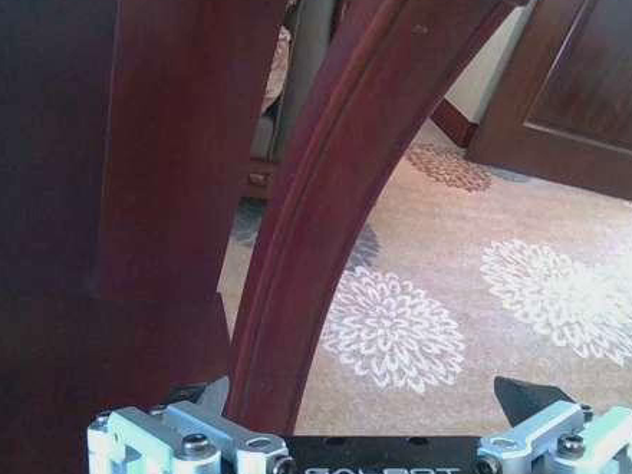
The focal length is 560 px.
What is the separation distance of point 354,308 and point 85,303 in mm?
492

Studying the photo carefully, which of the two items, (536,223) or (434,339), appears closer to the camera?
(434,339)

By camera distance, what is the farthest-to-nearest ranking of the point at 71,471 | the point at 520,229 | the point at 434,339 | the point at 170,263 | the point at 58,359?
1. the point at 520,229
2. the point at 434,339
3. the point at 170,263
4. the point at 58,359
5. the point at 71,471

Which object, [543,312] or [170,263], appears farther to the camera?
[543,312]

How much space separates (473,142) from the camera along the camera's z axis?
1.87 meters

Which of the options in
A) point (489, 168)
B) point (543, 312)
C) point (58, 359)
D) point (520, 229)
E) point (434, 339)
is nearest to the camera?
point (58, 359)

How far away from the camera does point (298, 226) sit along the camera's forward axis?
39.6 cm

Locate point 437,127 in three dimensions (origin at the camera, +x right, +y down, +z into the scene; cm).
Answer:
(44.7, -40.3, 206.8)

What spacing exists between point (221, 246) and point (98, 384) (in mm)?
256

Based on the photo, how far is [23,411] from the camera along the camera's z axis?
2.162 feet

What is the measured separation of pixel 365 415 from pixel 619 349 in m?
0.69

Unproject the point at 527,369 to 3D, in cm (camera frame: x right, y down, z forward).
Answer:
(41.6, 26.1, 107.7)

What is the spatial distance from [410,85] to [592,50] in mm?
1672

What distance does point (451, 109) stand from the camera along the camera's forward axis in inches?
79.83

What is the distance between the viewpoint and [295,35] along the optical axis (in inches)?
37.77

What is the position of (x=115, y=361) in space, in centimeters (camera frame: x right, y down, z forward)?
(-26.7, 16.7, 75.3)

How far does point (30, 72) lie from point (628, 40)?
1708 mm

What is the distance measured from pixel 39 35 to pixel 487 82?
153.8 centimetres

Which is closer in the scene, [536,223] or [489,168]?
[536,223]

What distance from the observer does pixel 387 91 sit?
0.33 metres

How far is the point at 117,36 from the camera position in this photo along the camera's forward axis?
0.65m

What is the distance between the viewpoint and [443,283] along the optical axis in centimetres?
124.5

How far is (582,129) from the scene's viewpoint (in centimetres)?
185.7
